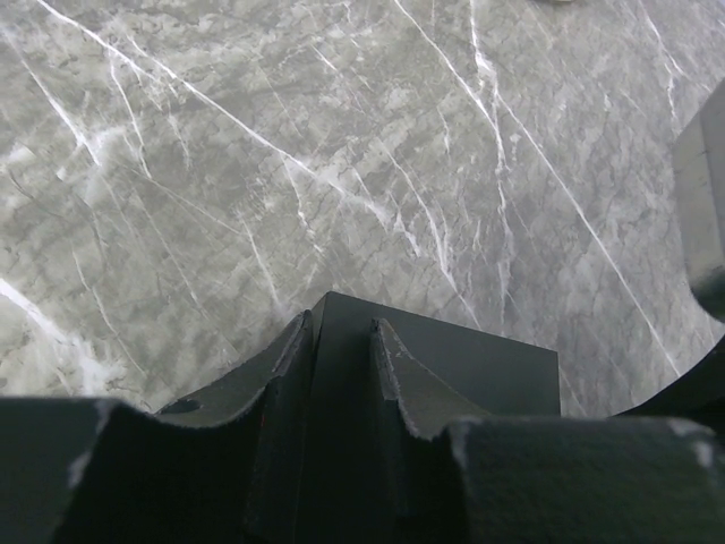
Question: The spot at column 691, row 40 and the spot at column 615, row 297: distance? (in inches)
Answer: Looks like 12.5 in.

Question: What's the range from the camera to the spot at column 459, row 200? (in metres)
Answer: Around 0.224 m.

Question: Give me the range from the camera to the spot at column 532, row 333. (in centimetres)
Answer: Maybe 21.1 cm.

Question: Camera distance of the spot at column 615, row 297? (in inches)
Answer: About 9.4 in.

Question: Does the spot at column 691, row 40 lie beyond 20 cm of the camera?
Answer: Yes.

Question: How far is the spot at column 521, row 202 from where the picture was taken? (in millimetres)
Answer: It's about 240 mm away.

